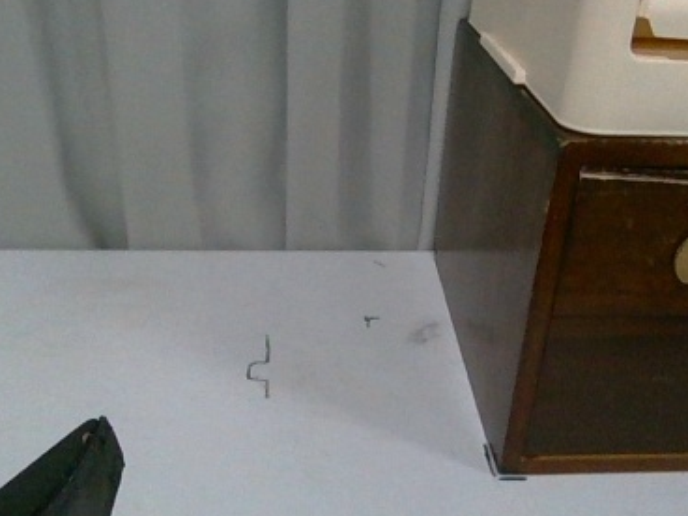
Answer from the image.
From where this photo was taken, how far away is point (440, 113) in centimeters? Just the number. 61.8
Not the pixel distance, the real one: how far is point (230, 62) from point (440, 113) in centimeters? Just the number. 17.4
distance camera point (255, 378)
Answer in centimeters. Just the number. 52.4
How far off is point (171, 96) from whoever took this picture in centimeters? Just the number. 59.9
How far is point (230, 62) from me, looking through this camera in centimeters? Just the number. 59.1
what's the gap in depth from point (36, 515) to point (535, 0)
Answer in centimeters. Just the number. 30.2
